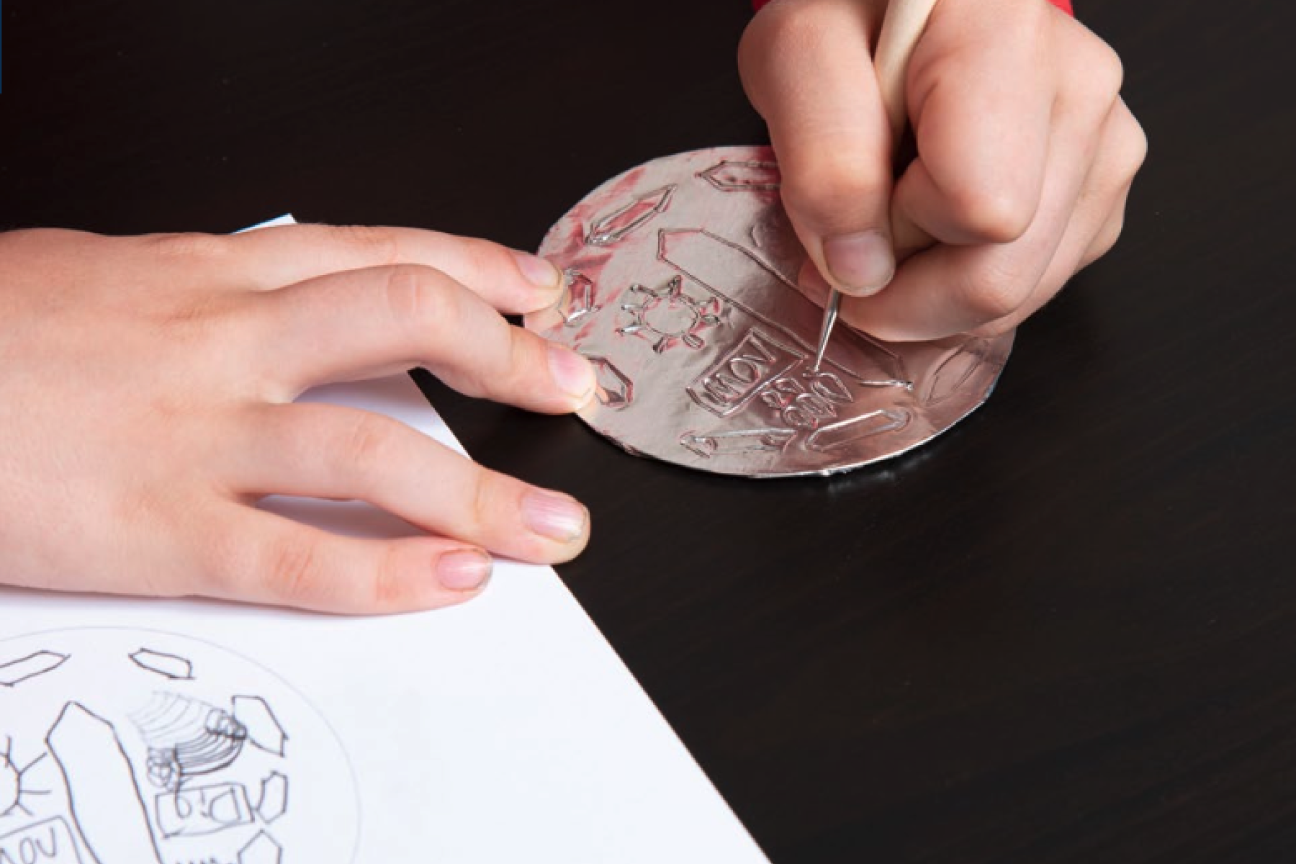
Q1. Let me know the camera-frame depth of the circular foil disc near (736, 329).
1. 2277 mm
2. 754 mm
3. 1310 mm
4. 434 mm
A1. 4. 434 mm

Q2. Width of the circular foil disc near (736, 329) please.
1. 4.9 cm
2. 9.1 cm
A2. 2. 9.1 cm

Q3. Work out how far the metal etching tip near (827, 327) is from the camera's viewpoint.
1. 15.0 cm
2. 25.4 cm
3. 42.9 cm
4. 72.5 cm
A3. 3. 42.9 cm

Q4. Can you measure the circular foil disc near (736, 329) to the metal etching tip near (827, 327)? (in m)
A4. 0.020 m

